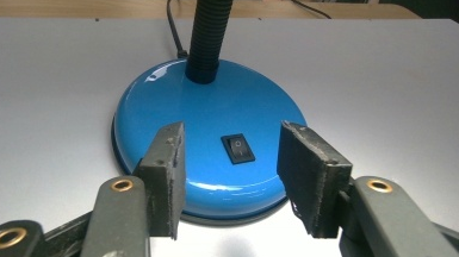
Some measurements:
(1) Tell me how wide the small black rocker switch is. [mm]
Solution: 14
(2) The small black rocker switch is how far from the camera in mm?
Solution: 159
